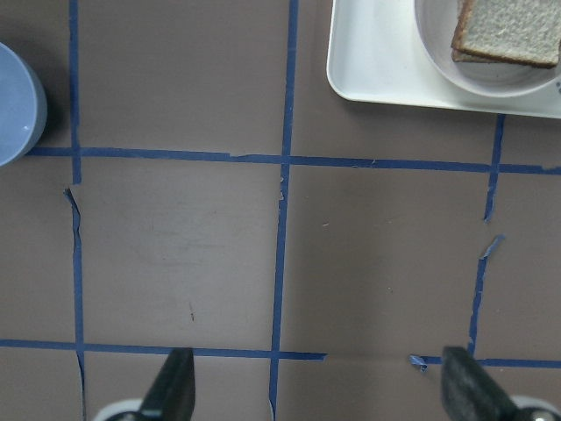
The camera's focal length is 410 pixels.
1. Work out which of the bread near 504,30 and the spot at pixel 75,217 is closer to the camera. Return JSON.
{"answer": "bread near 504,30"}
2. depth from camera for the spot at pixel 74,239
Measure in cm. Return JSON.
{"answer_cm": 48.0}
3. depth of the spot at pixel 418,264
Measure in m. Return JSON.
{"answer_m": 0.480}
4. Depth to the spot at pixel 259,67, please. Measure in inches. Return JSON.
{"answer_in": 17.7}
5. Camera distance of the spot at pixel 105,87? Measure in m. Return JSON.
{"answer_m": 0.454}
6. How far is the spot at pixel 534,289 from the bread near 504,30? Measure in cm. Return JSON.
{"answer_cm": 29.6}
